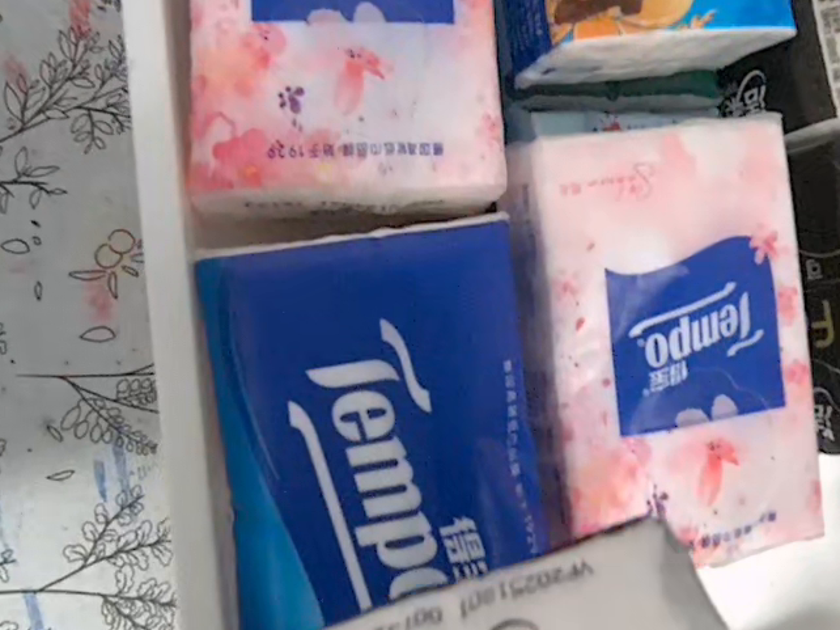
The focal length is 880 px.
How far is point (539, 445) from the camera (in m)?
0.16
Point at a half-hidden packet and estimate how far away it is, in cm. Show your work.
Position in the image: (357, 334)
Opposite edges: (228, 476), (531, 435)
Span in pixels = sqrt((531 - 228)^2 + (476 - 435)^2) = 306 px
Physical span: about 5.0 cm
Depth = focal length * physical span / span in pixels = 880 * 5.0 / 306 = 14.4 cm
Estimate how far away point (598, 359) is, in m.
0.17
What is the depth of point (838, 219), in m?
0.20
